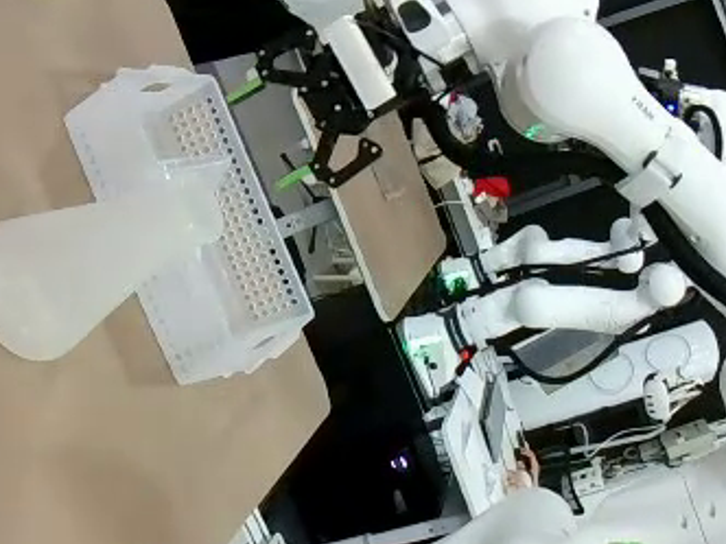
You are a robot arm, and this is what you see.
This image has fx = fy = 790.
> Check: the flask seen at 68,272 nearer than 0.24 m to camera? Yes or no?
No
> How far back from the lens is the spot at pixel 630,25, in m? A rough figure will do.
Around 4.23 m
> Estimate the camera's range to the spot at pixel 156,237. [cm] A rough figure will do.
Around 48 cm
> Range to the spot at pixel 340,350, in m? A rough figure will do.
Around 2.01 m
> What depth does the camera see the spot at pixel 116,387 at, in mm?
Around 610 mm
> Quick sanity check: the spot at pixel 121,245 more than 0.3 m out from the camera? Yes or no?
Yes
